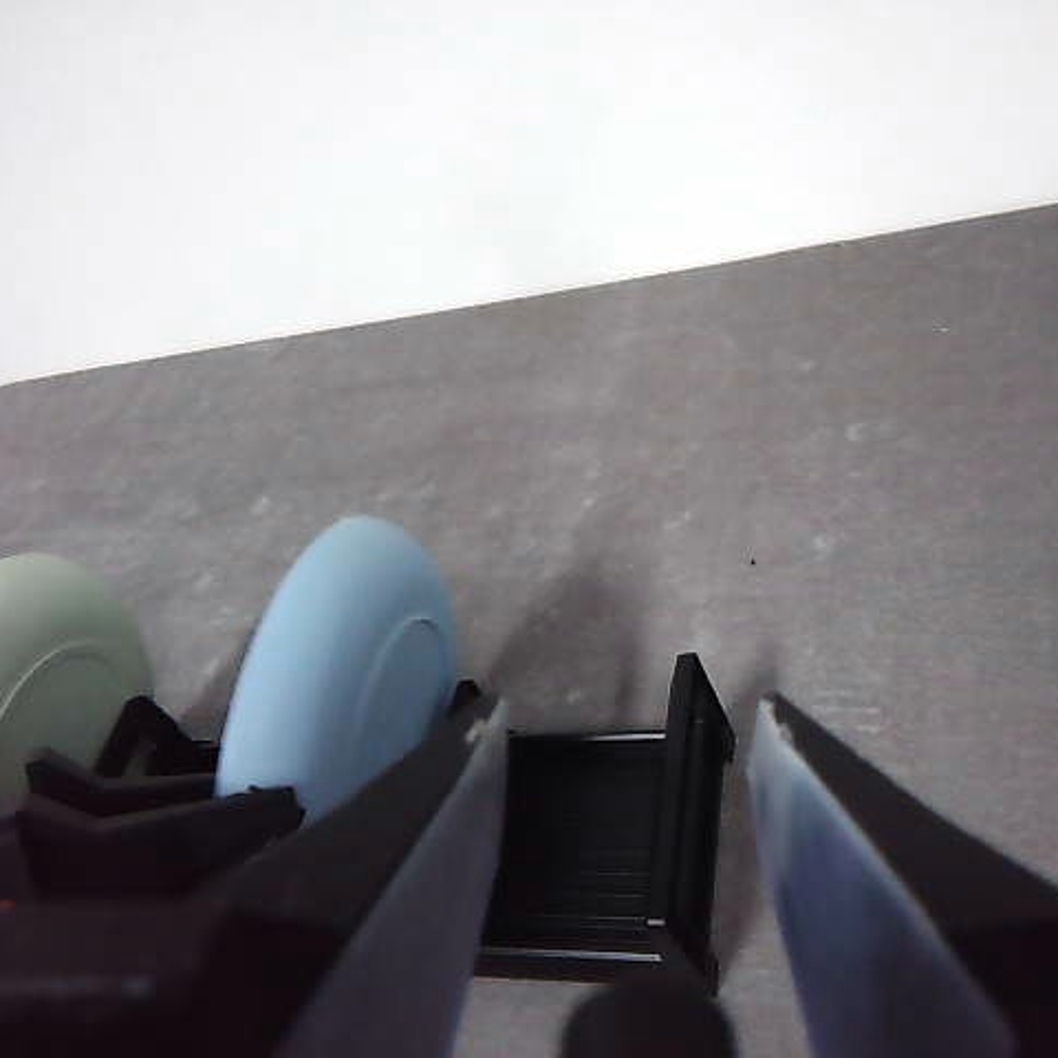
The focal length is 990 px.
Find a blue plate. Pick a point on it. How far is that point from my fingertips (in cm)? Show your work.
Where the fingertips would meet: pixel (631, 717), depth ≈ 13.4 cm
Blue plate: pixel (340, 664), depth ≈ 34.9 cm
Ahead = object depth - fingertip depth = 34.9 - 13.4 = 21.5 cm
Right of the fingertips ≈ -10.2 cm
Down from the fingertips ≈ 2.3 cm
Distance = √(ahead² + right² + down²) = √(21.5² + (-10.2)² + 2.3²) = 23.9 cm
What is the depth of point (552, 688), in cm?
54.4
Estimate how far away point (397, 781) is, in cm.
10.2
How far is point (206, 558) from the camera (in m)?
0.707
